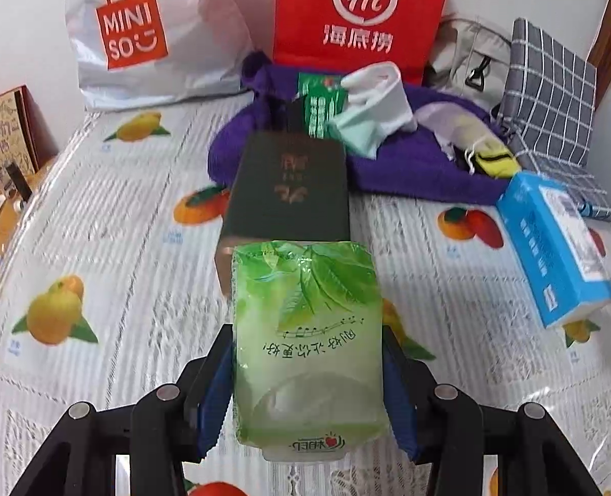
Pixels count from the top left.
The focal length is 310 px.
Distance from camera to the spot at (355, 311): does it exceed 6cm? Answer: Yes.
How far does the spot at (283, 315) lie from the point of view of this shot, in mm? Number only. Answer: 97
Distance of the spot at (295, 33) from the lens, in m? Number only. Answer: 0.350
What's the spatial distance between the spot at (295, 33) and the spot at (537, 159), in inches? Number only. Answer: 16.2
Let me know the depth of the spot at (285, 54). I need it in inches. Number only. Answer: 14.8
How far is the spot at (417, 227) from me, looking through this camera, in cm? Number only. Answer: 27.8
